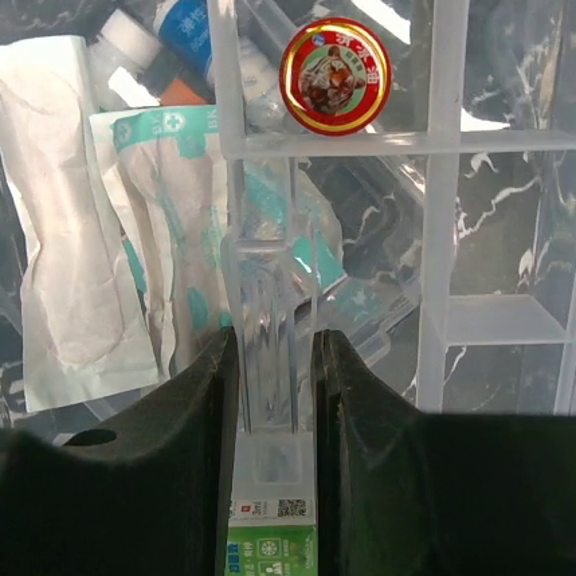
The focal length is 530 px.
> Would you mind estimating how wide the red round tin is, in meters? No need to be exact. Tell me briefly.
Maybe 0.03 m.
> The red round tin is how far from the camera, in meters? No need to be exact. Tell me briefly.
It's 0.13 m away.
